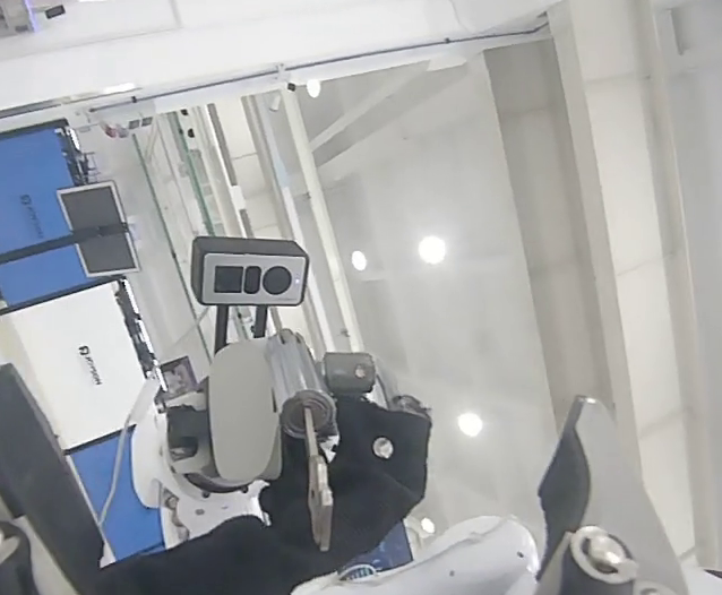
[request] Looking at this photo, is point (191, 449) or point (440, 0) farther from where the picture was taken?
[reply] Point (440, 0) is the farther one.
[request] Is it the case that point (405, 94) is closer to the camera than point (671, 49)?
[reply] No
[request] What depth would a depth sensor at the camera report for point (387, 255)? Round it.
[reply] It's about 20 feet away.
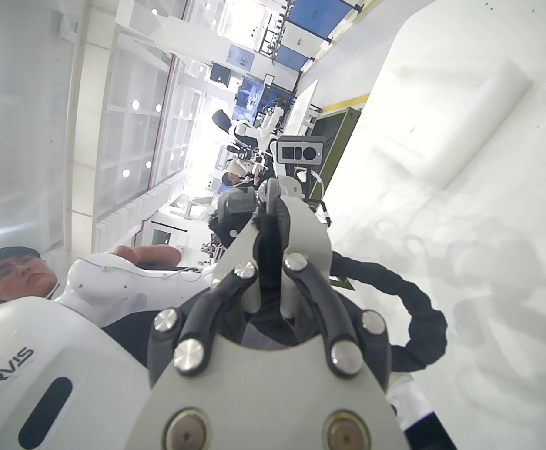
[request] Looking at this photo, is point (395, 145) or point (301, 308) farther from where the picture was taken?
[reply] Point (395, 145) is the farther one.
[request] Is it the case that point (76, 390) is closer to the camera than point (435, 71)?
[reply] Yes
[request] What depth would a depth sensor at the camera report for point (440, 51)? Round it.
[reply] It's about 1 foot away.
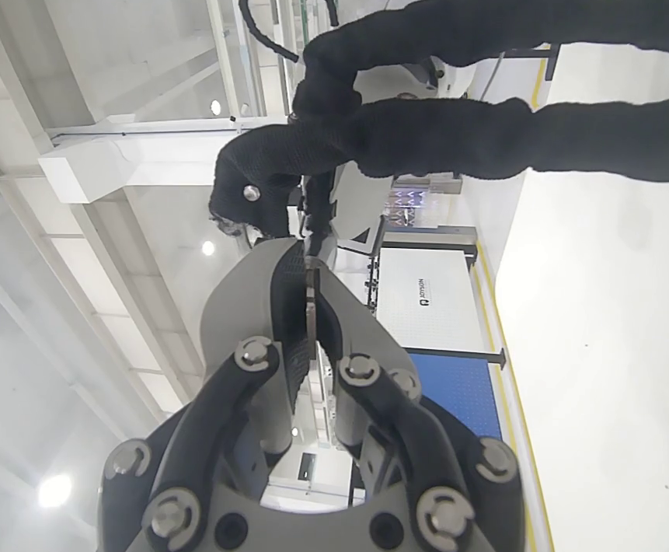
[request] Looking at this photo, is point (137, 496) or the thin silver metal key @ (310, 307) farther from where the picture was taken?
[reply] The thin silver metal key @ (310, 307) is the farther one.
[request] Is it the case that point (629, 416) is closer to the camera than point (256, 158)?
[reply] No
